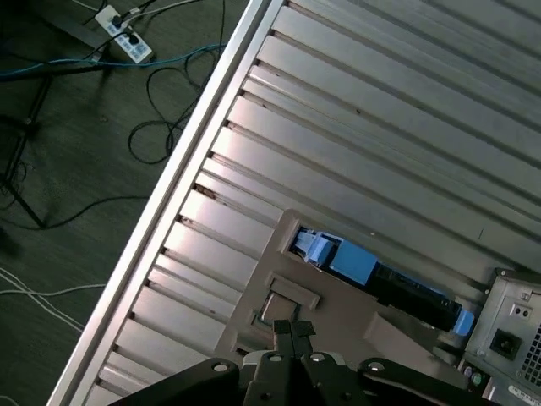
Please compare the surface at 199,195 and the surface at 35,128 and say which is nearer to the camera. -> the surface at 199,195
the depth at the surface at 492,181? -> 15.3 inches
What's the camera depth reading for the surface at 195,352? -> 14.6 inches
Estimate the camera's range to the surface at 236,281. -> 14.8 inches
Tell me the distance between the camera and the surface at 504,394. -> 11.9 inches
